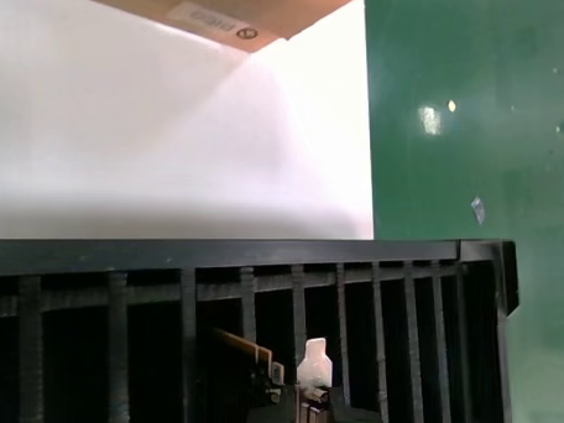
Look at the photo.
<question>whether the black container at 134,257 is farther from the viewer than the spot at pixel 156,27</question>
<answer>no</answer>
